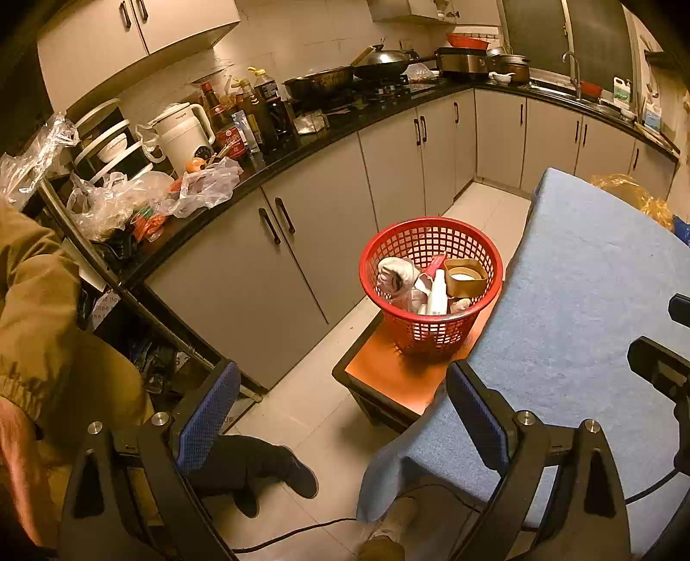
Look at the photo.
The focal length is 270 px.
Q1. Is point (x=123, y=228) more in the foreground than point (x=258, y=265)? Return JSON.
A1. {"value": true}

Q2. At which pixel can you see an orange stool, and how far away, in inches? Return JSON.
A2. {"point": [401, 371], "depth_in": 17.3}

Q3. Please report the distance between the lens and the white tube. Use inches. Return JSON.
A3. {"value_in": 14.3}

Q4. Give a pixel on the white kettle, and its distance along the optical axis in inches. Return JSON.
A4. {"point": [186, 134], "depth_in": 23.7}

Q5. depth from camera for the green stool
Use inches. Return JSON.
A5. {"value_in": null}

